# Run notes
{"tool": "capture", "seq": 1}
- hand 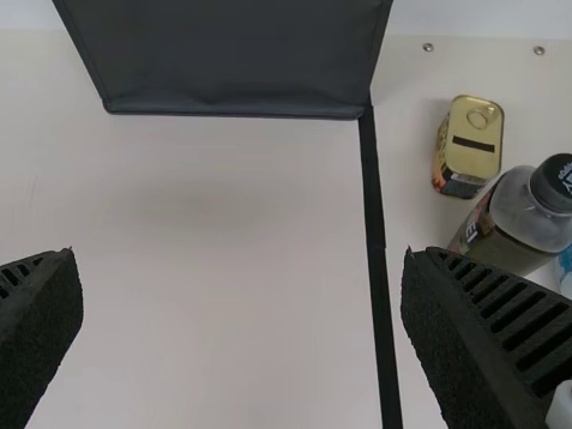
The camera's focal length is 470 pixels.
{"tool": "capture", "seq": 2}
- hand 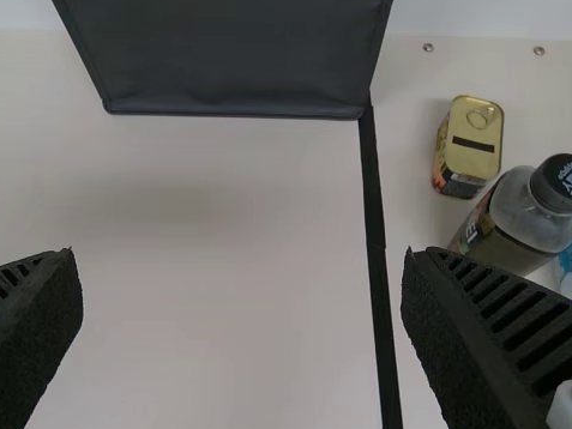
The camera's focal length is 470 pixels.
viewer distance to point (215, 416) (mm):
398
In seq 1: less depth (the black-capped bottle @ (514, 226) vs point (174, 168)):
black-capped bottle @ (514, 226)
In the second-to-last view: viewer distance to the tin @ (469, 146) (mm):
476
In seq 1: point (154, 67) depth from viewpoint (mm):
478
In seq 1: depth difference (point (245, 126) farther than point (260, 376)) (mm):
119
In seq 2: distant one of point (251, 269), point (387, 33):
point (387, 33)
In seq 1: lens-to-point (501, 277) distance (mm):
96
